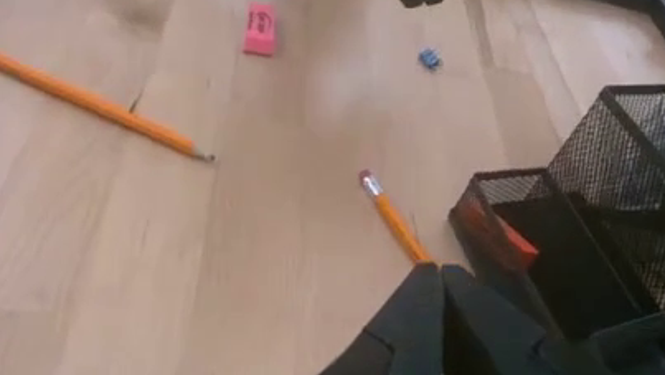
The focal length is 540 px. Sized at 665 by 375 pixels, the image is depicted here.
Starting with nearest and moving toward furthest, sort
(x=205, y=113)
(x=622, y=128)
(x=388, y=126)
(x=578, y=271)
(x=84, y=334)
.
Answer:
(x=84, y=334)
(x=622, y=128)
(x=578, y=271)
(x=205, y=113)
(x=388, y=126)

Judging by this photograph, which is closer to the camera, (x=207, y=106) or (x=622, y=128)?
(x=622, y=128)

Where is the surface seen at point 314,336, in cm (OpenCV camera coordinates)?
(-0.8, 6.9, 24.8)

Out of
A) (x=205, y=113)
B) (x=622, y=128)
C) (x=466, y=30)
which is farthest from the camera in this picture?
(x=466, y=30)

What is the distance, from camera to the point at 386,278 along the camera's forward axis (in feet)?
0.911

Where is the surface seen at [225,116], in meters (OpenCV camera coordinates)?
(-0.062, -0.042, 0.327)

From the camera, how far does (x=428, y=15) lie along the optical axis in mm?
457

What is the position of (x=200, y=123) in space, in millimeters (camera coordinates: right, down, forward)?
(-75, -37, 320)

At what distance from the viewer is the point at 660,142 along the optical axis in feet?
0.933

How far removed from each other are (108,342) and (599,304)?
0.767 ft

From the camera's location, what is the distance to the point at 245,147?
315mm

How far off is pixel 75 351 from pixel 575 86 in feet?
1.343

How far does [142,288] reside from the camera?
9.72 inches

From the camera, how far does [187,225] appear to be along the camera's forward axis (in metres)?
0.273

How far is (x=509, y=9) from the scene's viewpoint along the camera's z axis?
50.3cm

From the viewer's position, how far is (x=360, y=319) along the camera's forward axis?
0.849 ft

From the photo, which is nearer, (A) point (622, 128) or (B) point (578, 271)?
(A) point (622, 128)

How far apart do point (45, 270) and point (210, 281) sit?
2.71 inches

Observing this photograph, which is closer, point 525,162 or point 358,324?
point 358,324

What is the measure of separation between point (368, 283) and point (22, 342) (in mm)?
151

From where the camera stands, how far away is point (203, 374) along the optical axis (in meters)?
0.228

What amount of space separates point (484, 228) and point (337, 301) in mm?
88

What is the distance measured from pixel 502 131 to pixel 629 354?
0.176 m
